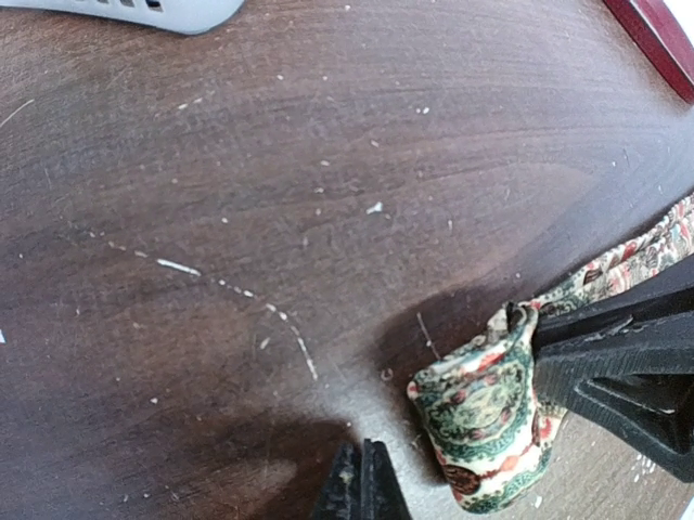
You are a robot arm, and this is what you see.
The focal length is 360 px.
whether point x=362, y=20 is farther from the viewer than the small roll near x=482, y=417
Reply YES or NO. YES
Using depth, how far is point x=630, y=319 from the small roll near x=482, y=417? 2.3 inches
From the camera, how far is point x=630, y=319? 3.6 inches
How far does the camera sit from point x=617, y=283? 5.5 inches
